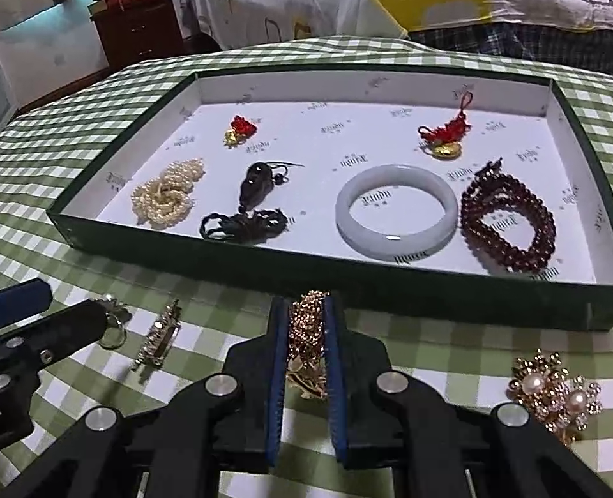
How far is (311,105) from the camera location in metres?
0.325

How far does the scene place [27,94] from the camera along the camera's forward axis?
1.937m

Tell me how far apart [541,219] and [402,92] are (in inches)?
6.69

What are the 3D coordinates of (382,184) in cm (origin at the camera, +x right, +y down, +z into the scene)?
(4.7, -4.0, 23.7)

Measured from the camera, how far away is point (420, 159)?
25.2 cm

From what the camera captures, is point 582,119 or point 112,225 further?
point 582,119

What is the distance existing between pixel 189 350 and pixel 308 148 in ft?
0.554

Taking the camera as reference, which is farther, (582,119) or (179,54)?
(179,54)

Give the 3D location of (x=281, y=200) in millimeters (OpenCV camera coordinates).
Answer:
(-16, -30, 243)

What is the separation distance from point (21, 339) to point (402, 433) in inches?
4.96

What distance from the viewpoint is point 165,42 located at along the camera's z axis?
1846 mm

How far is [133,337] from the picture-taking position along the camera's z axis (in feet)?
0.614

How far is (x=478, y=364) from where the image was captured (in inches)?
6.01

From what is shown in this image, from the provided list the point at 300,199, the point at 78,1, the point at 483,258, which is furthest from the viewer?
the point at 78,1

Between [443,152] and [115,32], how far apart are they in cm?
212.1

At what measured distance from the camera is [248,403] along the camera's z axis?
7.7cm

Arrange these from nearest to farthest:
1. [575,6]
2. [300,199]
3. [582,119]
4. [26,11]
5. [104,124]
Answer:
[300,199], [582,119], [104,124], [575,6], [26,11]

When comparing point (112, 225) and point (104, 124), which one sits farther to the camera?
point (104, 124)

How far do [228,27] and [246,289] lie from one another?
4.280 feet

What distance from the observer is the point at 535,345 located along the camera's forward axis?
15.2 cm

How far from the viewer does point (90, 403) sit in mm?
161

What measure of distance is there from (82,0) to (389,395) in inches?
102.96

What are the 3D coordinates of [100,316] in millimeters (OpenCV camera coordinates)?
(-85, 29, 144)
